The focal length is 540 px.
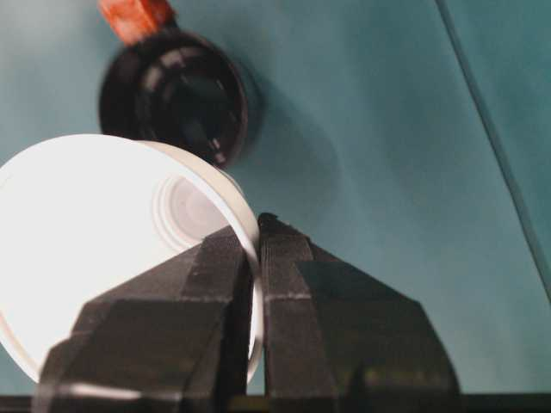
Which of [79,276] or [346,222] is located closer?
[79,276]

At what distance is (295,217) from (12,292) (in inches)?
7.87

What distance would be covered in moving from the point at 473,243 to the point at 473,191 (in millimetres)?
30

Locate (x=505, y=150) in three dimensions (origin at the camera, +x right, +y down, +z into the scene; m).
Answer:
(0.123, -0.046, 0.300)

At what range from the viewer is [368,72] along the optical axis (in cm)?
29.8

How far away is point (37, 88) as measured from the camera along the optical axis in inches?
12.57

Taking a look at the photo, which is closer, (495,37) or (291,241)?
(291,241)

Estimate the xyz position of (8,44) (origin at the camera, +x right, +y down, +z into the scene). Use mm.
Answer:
(-165, -111, 315)

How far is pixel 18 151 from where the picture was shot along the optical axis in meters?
0.329

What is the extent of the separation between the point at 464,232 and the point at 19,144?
273mm

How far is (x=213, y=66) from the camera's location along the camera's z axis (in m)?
0.288

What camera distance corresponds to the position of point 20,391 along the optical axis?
1.191ft

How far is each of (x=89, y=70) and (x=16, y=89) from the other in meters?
0.048

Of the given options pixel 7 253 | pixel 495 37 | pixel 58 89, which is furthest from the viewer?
pixel 58 89

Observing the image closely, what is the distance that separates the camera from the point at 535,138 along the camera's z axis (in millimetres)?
297

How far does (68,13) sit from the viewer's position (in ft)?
1.011

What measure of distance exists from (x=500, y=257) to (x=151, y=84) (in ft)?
0.721

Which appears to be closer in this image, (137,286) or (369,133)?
(137,286)

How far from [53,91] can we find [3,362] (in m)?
0.185

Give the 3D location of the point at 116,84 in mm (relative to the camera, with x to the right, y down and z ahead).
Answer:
(-82, -71, 260)

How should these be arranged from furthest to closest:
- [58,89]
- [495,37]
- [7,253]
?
[58,89] > [495,37] > [7,253]

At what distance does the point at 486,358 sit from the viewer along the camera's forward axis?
32.4 centimetres

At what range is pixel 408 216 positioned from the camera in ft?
1.024
